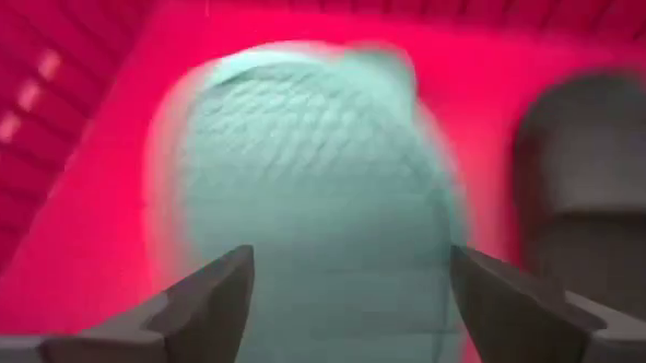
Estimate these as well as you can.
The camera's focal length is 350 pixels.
* **the teal slide at pixel 304,184 lateral position vs fingertips:** 1.7 centimeters left.
* **distance from fingertips to the black slide at pixel 589,184:** 15.9 centimeters.
* **forward fingertip travel left to the teal slide at pixel 304,184:** 1.3 centimeters.
